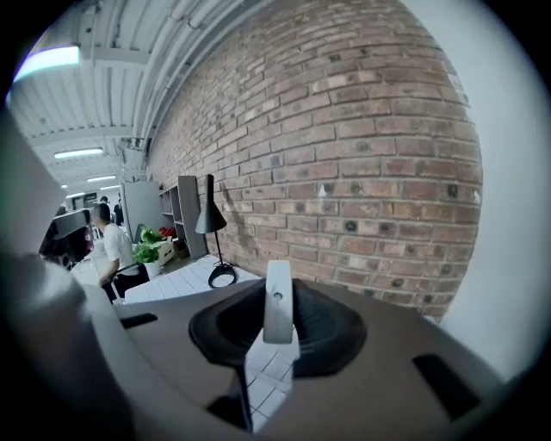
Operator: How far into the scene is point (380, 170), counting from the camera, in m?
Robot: I'd estimate 0.298 m.
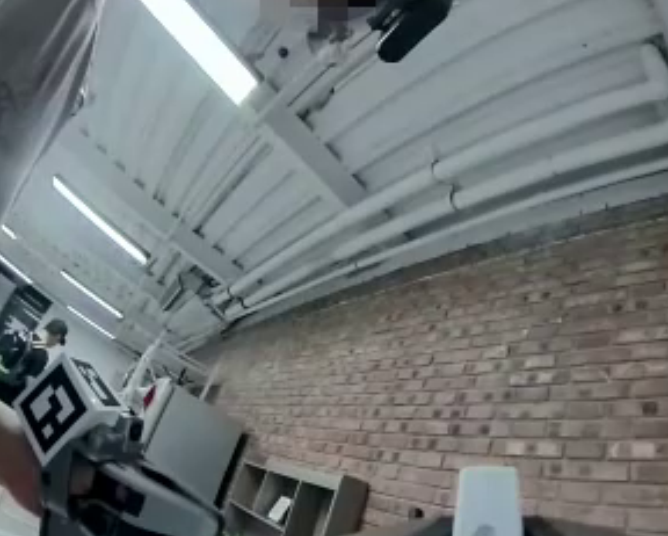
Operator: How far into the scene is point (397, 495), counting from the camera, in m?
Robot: I'd estimate 1.054 m.
